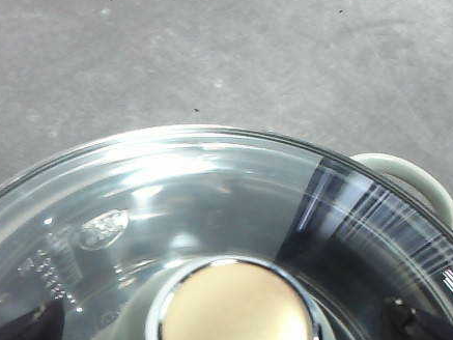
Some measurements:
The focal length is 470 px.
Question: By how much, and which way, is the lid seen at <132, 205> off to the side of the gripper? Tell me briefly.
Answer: 0.044 metres left or so.

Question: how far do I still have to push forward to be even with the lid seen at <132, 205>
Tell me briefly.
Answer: About 0.096 metres along the axis.

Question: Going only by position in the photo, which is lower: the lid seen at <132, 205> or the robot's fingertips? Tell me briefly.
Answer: In the photo, the robot's fingertips appear lower than the lid seen at <132, 205>.

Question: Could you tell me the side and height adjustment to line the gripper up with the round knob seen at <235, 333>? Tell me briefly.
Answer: 0.003 metres right and 0.002 metres down, then it's aligned.

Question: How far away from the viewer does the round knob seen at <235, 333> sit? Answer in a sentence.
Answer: The depth is 0.127 metres.

